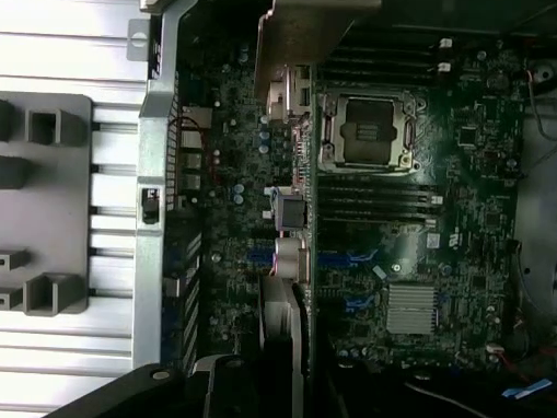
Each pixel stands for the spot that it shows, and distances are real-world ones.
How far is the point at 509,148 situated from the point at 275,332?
1.163 ft

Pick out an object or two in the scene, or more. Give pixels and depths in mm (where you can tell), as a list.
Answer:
- CPU socket (366, 131): 388 mm
- gpu (294, 267)

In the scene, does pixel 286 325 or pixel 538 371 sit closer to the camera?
pixel 286 325

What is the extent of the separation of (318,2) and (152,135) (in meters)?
0.15

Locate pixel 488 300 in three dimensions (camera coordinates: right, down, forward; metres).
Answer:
(0.195, 0.085, 0.407)

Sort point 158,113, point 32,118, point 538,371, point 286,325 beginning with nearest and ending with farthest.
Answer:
point 286,325
point 158,113
point 32,118
point 538,371

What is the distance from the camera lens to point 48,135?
1.219 ft

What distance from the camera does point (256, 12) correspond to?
1.177 feet

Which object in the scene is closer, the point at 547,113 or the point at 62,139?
the point at 62,139

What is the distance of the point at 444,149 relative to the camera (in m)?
0.40

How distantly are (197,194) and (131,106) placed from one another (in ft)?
0.35

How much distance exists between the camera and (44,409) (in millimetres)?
409

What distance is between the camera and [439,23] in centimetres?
37.1

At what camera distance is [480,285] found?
1.330ft

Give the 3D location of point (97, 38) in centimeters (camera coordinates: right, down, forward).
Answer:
(-16.9, -15.9, 39.1)

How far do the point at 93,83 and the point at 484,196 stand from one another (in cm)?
37.6

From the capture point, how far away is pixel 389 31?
38.3 centimetres

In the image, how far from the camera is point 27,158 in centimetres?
39.0
